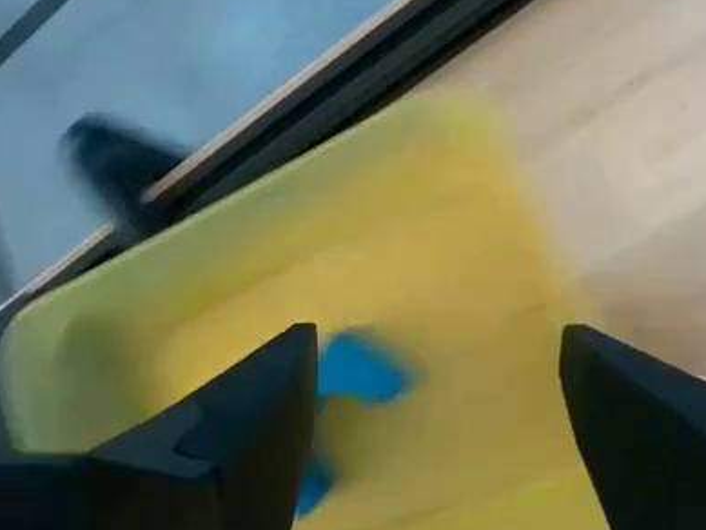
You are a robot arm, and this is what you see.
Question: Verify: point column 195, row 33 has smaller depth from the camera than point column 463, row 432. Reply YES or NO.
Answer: NO

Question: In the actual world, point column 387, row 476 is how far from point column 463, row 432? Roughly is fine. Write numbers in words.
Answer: Three centimetres

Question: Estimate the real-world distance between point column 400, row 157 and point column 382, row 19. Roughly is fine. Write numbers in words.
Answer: Six centimetres

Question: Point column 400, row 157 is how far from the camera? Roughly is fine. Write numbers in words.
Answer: Twenty-three centimetres

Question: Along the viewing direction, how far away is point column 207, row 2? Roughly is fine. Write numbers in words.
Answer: One hundred thirty-two centimetres

